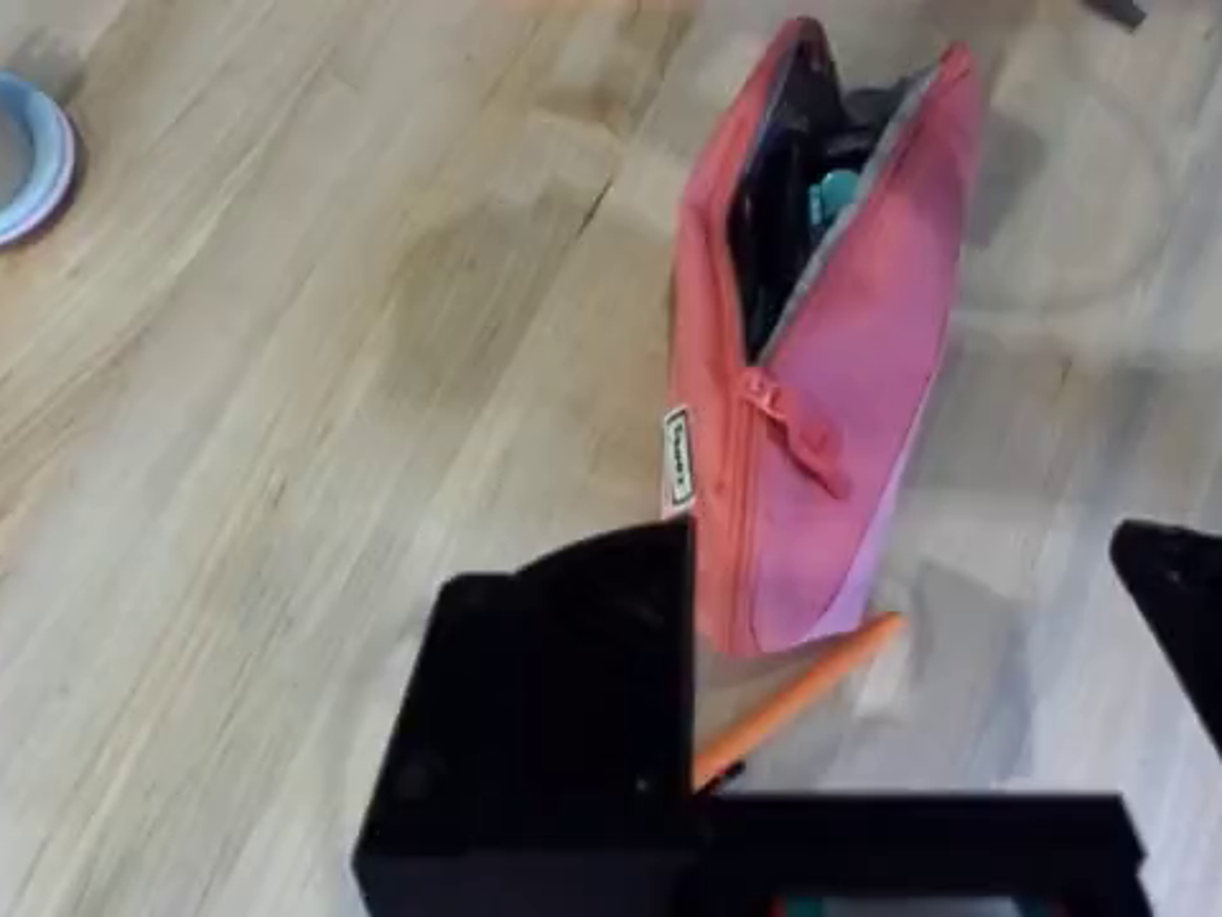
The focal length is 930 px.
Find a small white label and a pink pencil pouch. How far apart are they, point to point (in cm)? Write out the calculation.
Small white label: at (673, 495), depth ≈ 33.8 cm
Pink pencil pouch: at (854, 304), depth ≈ 31.3 cm
Offset in the image plane ≈ 9.0 cm
Depth offset = 33.8 - 31.3 = 2.5 cm
Total distance = sqrt(offset in the image plane^2 + depth offset^2) = sqrt(9.0^2 + 2.5^2) = 9.3 cm
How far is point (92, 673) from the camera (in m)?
0.346
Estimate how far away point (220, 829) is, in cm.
33.6
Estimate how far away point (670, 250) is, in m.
0.395
